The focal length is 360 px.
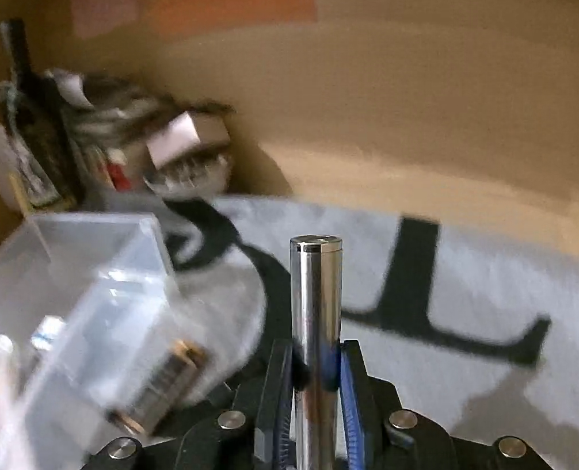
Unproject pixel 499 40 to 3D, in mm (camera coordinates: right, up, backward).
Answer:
(196, 194, -261)

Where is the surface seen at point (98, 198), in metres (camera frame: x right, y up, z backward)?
(-0.239, 0.050, -0.397)

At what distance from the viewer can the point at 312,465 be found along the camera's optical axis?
0.356ft

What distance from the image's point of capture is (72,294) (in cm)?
30.1

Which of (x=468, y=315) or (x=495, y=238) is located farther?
(x=495, y=238)

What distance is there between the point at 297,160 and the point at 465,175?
0.645ft

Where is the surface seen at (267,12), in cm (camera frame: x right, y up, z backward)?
(-2.7, 24.4, -33.4)

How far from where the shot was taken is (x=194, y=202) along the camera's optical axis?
387 mm

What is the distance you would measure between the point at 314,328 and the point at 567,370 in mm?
221

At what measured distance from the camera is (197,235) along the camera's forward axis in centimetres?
36.1

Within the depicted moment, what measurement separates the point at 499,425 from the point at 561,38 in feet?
1.129

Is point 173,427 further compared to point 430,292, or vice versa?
point 430,292

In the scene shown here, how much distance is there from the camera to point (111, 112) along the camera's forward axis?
1.187 ft

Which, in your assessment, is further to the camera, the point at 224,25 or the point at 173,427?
the point at 224,25

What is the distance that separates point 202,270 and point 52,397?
186 millimetres

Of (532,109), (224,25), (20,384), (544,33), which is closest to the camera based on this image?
(20,384)

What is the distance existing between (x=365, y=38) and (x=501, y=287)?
0.271 meters

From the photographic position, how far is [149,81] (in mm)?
433

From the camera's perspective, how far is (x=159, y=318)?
273 millimetres

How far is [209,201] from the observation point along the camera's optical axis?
1.280 ft

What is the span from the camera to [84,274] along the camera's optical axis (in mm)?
310

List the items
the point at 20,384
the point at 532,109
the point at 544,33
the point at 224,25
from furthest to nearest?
the point at 224,25 > the point at 532,109 > the point at 544,33 > the point at 20,384

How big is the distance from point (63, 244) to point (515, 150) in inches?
18.43
